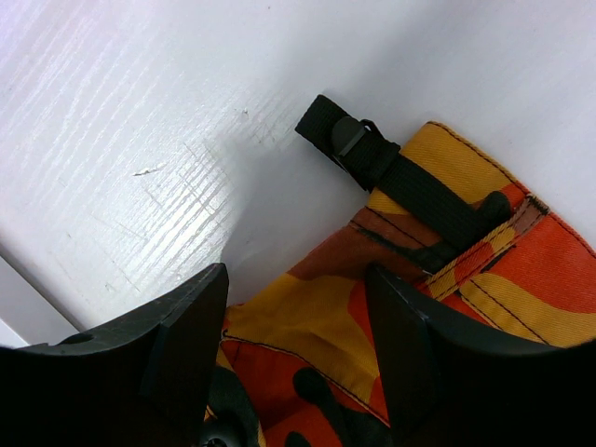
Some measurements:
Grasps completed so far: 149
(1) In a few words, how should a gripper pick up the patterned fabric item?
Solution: Pinch a fold of fabric gently and lift.
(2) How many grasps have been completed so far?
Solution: So far, 149 grasps have been completed.
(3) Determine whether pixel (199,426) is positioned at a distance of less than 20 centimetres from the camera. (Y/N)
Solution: Y
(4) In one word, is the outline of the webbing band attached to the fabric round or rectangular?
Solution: Rectangular
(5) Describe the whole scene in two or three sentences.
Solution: A piece of camouflage-patterned fabric in orange, red, brown and dark tones lies on a scuffed white surface. A black webbing strap with a buckle is attached to it. Two dark gripper fingers reach in from the bottom of the view.
